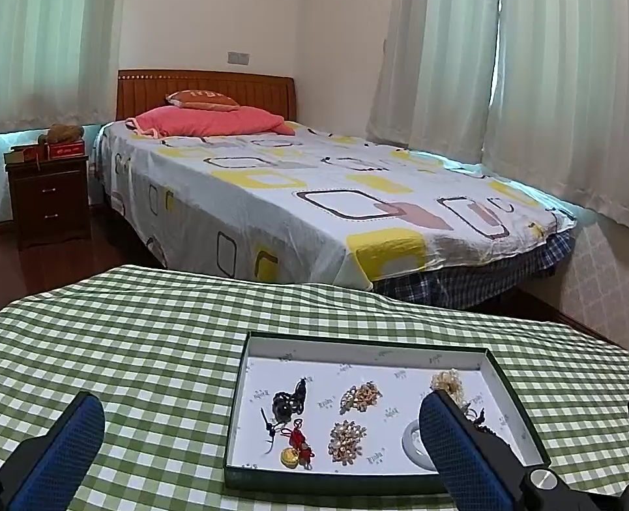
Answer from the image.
<question>How much more depth does point (x=510, y=128) have than point (x=425, y=394) (centimetres)? No need to be exact. Use a full sentence.</question>
<answer>Along the viewing axis, point (x=510, y=128) lies beyond point (x=425, y=394) by 124 cm.</answer>
<question>What's the z-distance of point (x=340, y=135) from the camera (centimetres)? No need to be exact. Use a full sentence.</question>
<answer>Looking through the camera, point (x=340, y=135) is about 268 cm away.</answer>
<question>Please compute the straight-line distance between point (x=558, y=353) and point (x=340, y=135). [centimetres] No need to be exact. Use a full sentence.</question>
<answer>The distance separating point (x=558, y=353) and point (x=340, y=135) is roughly 232 cm.</answer>
<question>For this image, is point (x=210, y=353) less than 20 cm away from the camera?</question>
<answer>No.</answer>
<question>I want to know how far point (x=558, y=353) is from the camera. [centimetres] No need to be exact. Use a full sentence.</question>
<answer>Point (x=558, y=353) is at a depth of 59 cm.</answer>
